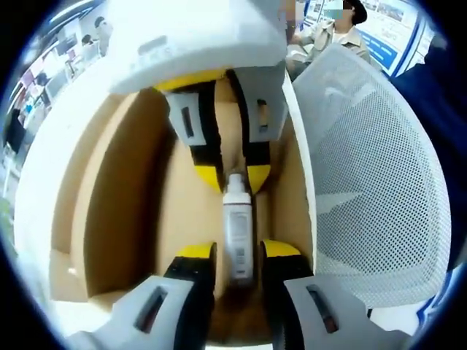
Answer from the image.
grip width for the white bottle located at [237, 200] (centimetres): 2.5
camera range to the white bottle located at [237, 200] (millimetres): 145
